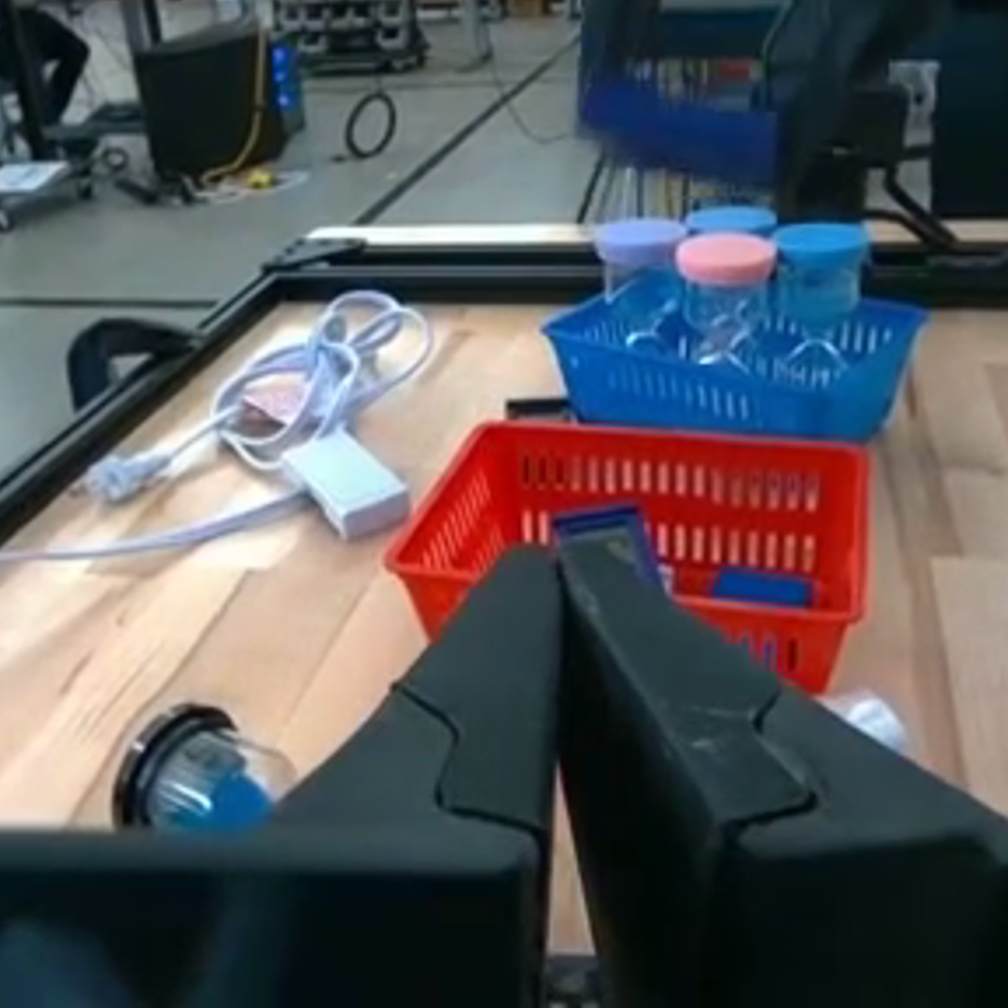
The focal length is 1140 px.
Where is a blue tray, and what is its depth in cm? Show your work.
Position in the image: (631, 390)
Edge pixels: (561, 367), (904, 371)
Apparent size = √((904 - 561)² + (371 - 367)²) = 343 px
Real size ≈ 15.9 cm
Depth = focal length · real size / apparent size = 1140 · 15.9 / 343 = 52.8 cm
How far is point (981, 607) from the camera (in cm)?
42.1
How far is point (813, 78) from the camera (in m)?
0.342
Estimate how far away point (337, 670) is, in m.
0.420
